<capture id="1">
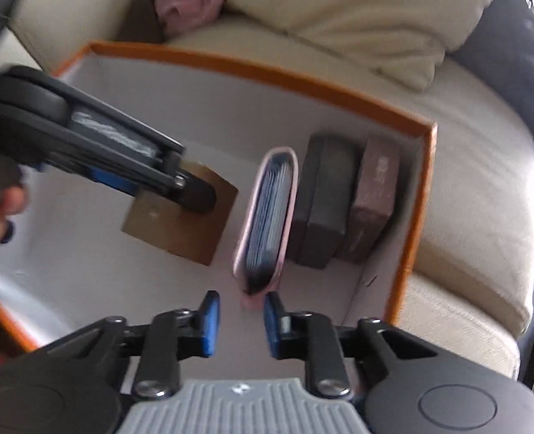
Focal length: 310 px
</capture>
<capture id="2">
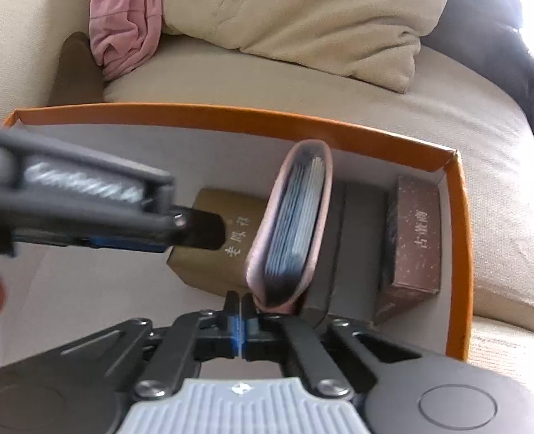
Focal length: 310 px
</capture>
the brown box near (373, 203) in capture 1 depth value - 0.170m
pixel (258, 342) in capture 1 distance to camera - 0.220m
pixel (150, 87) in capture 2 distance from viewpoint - 0.331m
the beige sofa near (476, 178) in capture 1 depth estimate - 0.286m
